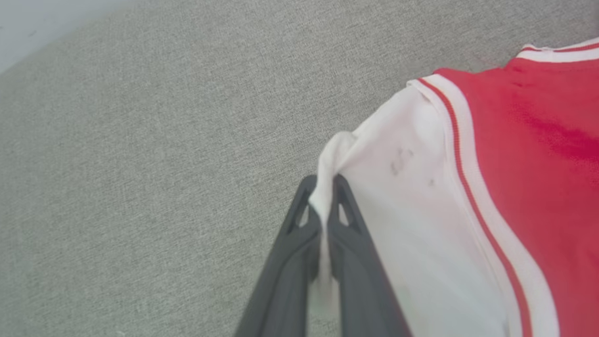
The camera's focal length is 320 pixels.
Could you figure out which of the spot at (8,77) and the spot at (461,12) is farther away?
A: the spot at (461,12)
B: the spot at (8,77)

B: the spot at (8,77)

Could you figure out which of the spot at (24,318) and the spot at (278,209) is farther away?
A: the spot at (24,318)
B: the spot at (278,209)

A: the spot at (24,318)

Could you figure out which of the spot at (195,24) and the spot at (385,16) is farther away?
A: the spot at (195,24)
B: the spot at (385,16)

A: the spot at (195,24)

